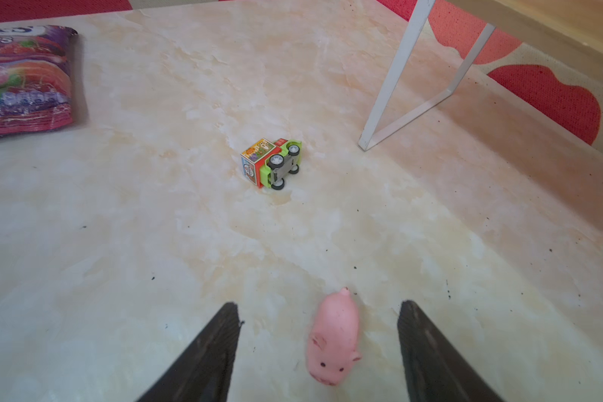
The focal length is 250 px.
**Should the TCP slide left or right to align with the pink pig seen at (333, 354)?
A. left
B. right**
B

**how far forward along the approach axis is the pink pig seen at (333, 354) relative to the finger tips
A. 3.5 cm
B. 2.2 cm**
A

